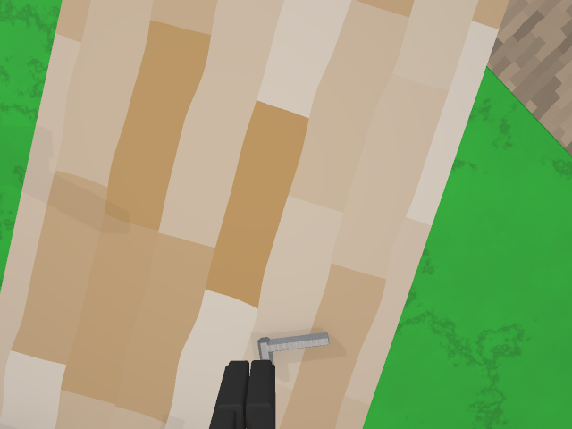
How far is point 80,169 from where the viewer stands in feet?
0.721

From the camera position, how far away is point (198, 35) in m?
0.211

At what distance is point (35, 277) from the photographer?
0.227 metres

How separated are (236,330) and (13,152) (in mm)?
190

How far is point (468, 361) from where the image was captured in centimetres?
23.3

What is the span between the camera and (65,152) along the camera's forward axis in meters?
0.219

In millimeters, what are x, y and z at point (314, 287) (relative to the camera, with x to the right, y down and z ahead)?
(19, 50, 228)

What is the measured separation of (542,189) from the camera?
0.221 metres

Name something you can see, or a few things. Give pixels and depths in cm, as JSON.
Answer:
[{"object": "hex key", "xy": [290, 344], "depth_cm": 22.3}]

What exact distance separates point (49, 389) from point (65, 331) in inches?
1.79

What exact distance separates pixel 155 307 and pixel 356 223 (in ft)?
0.488

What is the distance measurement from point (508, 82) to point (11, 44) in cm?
113.9

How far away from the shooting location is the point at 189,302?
0.750 feet

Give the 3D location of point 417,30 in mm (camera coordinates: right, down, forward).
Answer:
(83, -115, 211)

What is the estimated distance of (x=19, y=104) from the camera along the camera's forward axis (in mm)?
216
